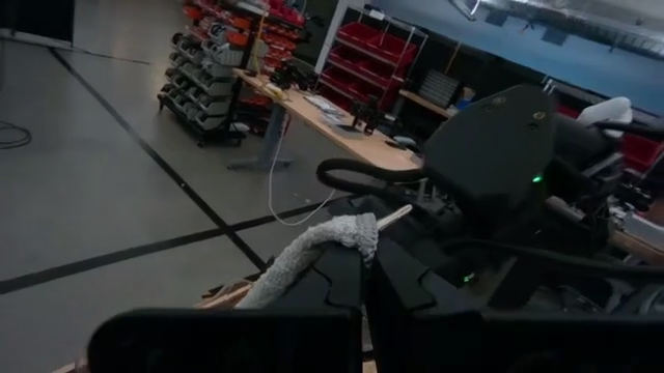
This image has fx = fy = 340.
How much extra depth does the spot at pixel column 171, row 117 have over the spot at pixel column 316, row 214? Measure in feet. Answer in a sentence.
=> The spot at pixel column 171, row 117 is 2.1 feet farther back.
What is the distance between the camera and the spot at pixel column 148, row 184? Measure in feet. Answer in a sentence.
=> The depth is 7.8 feet.
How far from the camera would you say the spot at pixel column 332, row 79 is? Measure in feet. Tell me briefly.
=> Roughly 16.2 feet from the viewpoint.
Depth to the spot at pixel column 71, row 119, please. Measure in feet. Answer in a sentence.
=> It's about 9.0 feet away.
